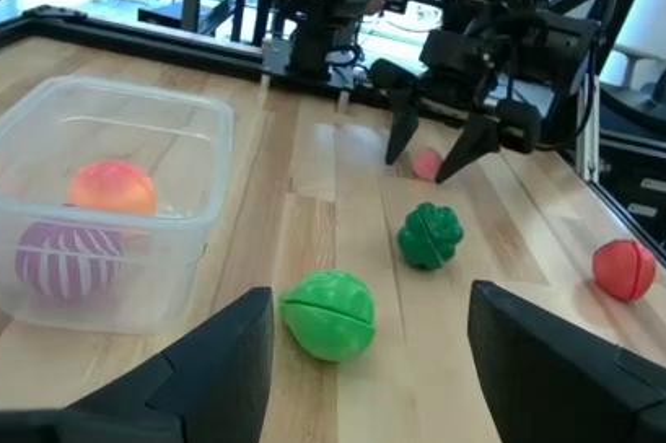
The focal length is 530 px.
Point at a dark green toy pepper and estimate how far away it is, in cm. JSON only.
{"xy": [432, 232], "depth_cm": 38.7}
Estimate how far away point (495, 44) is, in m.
0.514
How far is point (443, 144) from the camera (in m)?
0.659
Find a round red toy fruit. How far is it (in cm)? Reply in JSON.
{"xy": [624, 259], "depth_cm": 42.1}
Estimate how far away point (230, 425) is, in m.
0.074
